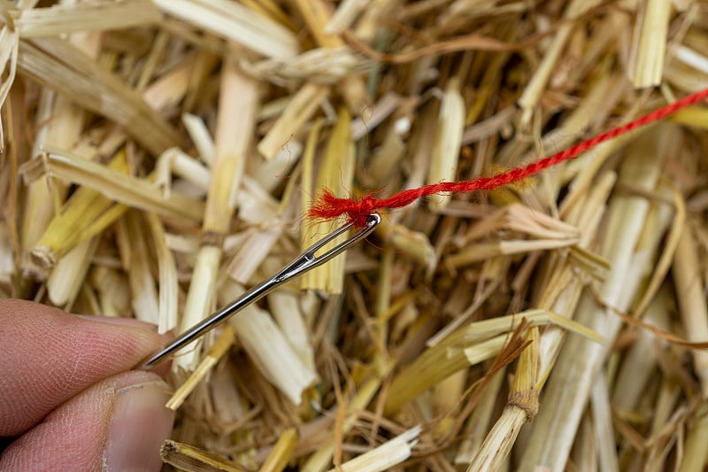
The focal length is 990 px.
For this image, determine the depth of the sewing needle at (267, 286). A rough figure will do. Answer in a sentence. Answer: The sewing needle at (267, 286) sits about 11 centimeters away.
